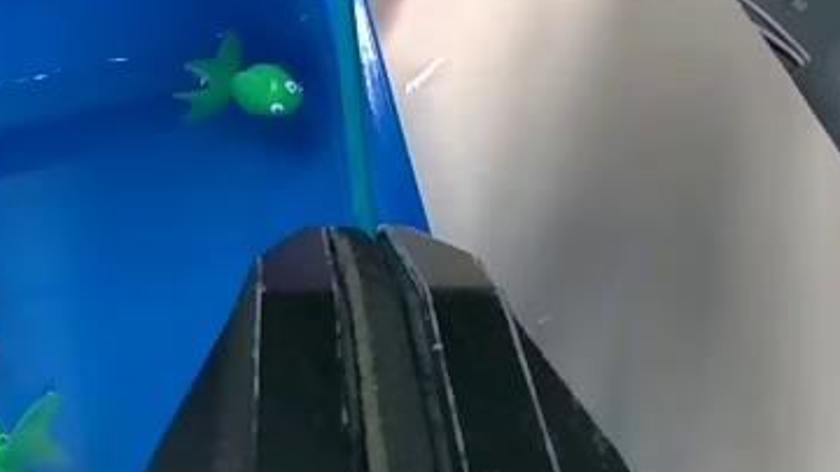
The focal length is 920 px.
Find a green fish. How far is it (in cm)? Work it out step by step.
Pixel: (264, 89)
Edges: (236, 35), (239, 103)
Span in the image = √((239 − 236)² + (103 − 35)²) = 68 px
Actual span ≈ 2.2 cm
Distance from the camera = focal length × actual span / span in the image = 920 × 2.2 / 68 = 29.8 cm
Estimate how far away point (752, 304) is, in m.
0.258
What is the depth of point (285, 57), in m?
0.305
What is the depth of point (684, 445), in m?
0.237
